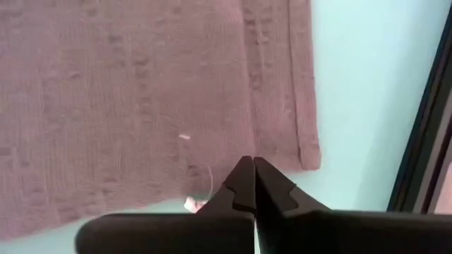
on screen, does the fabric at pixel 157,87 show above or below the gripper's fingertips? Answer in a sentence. The fabric at pixel 157,87 appears above the gripper's fingertips in the image.
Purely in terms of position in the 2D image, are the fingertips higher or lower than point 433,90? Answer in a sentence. In the 2D image, the fingertips appear lower than point 433,90.
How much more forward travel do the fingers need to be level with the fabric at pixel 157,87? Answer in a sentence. Counting only the direction the gripper points, the fabric at pixel 157,87 is ahead of the jaw tips by 16 mm.
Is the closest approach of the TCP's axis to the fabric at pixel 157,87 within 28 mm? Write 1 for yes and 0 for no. 0
